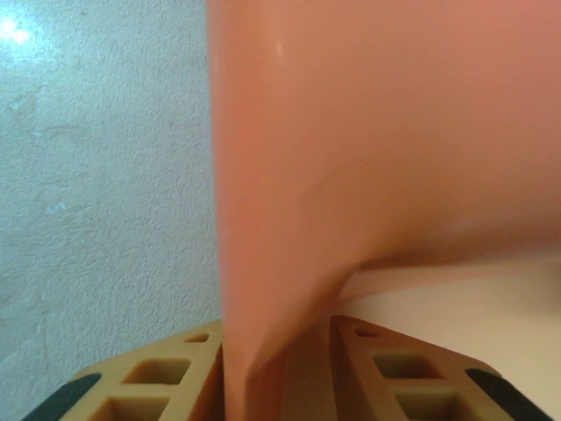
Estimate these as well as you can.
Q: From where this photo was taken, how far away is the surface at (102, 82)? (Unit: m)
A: 0.108 m
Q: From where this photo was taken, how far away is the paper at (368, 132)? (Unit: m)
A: 0.106 m
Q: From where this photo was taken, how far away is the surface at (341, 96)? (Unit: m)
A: 0.108 m
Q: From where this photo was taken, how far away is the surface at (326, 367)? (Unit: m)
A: 0.095 m
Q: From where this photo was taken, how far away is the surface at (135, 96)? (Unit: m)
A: 0.108 m
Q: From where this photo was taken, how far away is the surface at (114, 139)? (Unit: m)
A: 0.105 m
